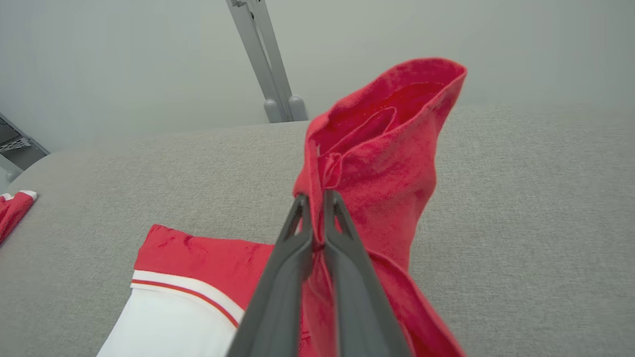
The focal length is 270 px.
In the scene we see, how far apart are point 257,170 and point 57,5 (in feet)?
2.268

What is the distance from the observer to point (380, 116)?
0.129 meters

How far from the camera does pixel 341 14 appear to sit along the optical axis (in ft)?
1.828

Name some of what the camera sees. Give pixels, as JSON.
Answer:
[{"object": "garment", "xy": [380, 145]}]

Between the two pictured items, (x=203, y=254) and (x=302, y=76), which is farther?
(x=302, y=76)

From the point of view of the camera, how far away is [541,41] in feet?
1.807

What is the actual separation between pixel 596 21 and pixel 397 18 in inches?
14.82

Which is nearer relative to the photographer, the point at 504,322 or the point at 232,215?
the point at 504,322

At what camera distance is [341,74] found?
658 mm

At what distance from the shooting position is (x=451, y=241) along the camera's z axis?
26.0 cm

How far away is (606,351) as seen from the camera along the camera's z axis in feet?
0.627

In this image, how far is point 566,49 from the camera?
21.87 inches

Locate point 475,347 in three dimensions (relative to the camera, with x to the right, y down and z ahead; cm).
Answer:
(11.9, 12.7, 20.6)

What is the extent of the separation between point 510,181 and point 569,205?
54 millimetres

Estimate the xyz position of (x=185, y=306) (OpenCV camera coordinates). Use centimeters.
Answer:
(-11.7, 11.4, 23.7)

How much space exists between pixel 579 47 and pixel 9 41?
137.8 cm

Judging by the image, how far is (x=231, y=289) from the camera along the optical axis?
0.235 m

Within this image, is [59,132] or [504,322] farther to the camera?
[59,132]
